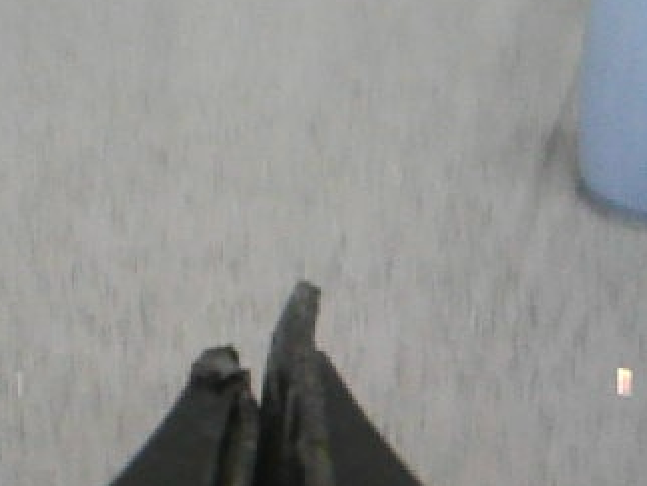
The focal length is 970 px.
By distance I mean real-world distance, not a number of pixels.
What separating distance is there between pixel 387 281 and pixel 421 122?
5.53 inches

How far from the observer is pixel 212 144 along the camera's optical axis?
38.8 centimetres

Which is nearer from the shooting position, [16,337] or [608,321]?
[16,337]

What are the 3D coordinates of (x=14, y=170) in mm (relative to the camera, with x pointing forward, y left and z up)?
(351, 113, 26)

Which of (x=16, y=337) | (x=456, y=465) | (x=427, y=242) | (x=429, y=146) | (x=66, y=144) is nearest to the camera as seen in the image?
(x=456, y=465)

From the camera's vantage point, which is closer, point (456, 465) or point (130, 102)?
point (456, 465)

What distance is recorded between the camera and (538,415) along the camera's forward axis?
9.93 inches

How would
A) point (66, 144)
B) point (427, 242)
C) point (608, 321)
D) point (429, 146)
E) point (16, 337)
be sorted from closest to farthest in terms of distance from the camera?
point (16, 337) < point (608, 321) < point (427, 242) < point (66, 144) < point (429, 146)

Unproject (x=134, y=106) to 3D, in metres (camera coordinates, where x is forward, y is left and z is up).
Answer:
(0.415, 0.082, 0.059)

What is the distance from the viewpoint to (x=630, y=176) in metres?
0.351

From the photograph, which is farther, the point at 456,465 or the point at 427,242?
the point at 427,242

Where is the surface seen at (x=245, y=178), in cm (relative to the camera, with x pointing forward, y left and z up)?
(36.3, 2.9, 2.4)

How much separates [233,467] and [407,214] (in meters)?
0.254

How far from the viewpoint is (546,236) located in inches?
13.45

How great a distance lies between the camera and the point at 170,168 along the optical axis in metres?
0.364

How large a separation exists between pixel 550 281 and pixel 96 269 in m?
0.142

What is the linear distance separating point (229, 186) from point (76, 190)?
0.180 ft

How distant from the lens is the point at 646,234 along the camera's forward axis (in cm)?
35.0

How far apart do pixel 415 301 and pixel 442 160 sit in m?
0.112

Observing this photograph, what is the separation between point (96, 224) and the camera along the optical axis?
0.320 m

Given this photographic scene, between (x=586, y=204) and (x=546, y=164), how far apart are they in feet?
0.120

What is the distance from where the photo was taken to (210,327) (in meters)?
0.273

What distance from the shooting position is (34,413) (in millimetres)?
234
